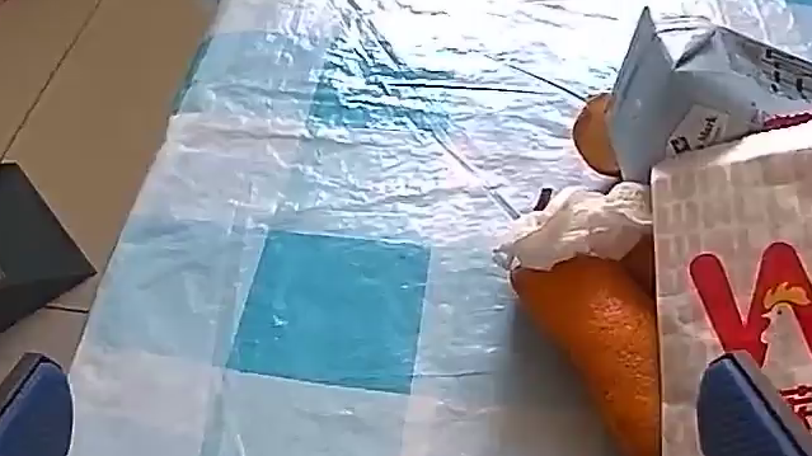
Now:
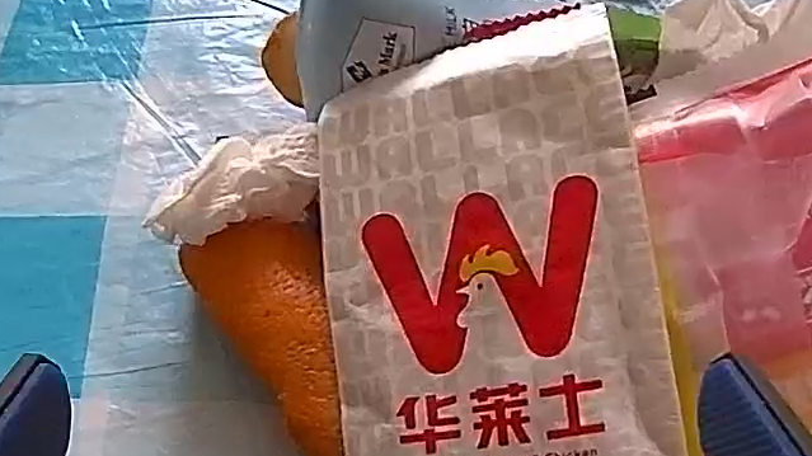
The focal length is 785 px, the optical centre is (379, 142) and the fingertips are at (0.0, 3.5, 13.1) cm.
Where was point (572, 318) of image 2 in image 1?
out of view
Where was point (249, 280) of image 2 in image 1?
[586, 302]
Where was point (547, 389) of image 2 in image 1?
out of view
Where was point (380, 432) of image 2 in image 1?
[696, 422]
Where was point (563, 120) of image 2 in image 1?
out of view
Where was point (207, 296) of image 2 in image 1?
[539, 315]
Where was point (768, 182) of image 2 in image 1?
out of view
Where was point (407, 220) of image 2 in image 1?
[725, 260]
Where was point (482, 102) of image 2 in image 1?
[784, 174]
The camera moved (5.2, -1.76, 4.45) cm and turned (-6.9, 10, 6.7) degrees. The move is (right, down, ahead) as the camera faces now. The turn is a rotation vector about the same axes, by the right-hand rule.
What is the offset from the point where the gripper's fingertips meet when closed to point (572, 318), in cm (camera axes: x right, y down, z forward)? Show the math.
Match in image 1: out of view, so can't triangulate
Depth ≈ 14.1 cm
Right of the camera ≈ 3.6 cm
Down from the camera ≈ 3.3 cm
Offset = (right, down, depth) − fingertips = (3.6, 3.3, 14.1) − (0.0, 3.5, 13.1) = (3.6, -0.2, 1.0) cm
Would the fingertips close on that exact spot? maybe
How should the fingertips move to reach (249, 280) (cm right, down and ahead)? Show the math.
Match in image 1: (586, 302)
Lens distortion: small
With the camera's turn undone = (586, 302) rotated by (6.9, -10, -6.7) degrees = (454, 186)
Disparity in x = 454 − 249 = 205 px
Pixels from centre = 454 − 379 = 75 px
Depth = (focal length × move right − pixels from centre × move ahead) ÷ disparity = (785 × 5.2 − 75 × 4.45) ÷ 205 = (4082 − 333.75) ÷ 205 = 3748.25 ÷ 205 = 18.3 cm
Right of the camera = (x − centre x) × depth ÷ focal length = (249 − 379) × 18.3 ÷ 785 = -3.0 cm
Down from the camera = (y − centre y) × depth ÷ focal length = (280 − 142) × 18.3 ÷ 785 = 3.2 cm
Offset = (right, down, depth) − fingertips = (-3.0, 3.2, 18.3) − (0.0, 3.5, 13.1) = (-3.0, -0.3, 5.2) cm
Would the fingertips close on that exact spot? no
